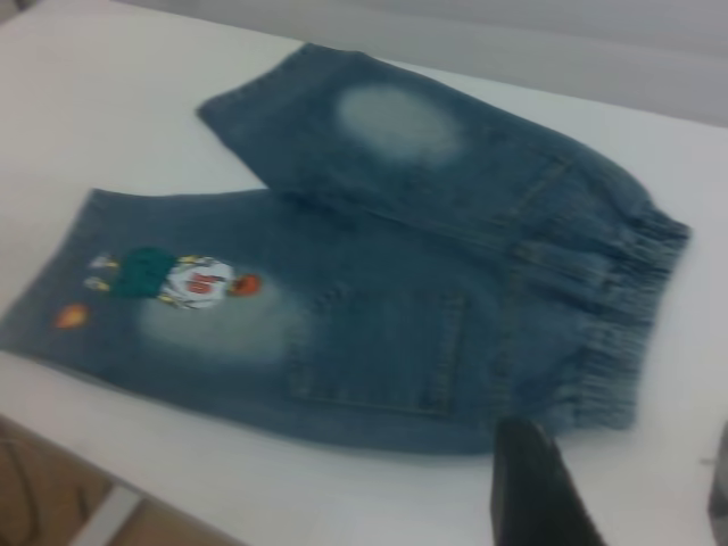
Could you work out the distance between the point at <190, 84> and the point at <234, 297>? Measure in mm. Leave out the unit.
=> 355
Along the viewing direction, how far away is the point at <89, 61>? Measure in mm. Leave out the unit.
=> 866
is the camera less than 2000 millimetres away from the point at <190, 84>
Answer yes or no.
=> Yes
I'd like to know the distance between the point at <303, 61> and the point at <105, 137>. Measure in mm. Leave out the unit.
=> 242
Depth of the point at <724, 155> from the viewer? Measure in mm. Leave out the unit.
=> 656
Is the point at <303, 61> at a shallower depth than the point at <272, 454>? Answer yes or no.
=> No
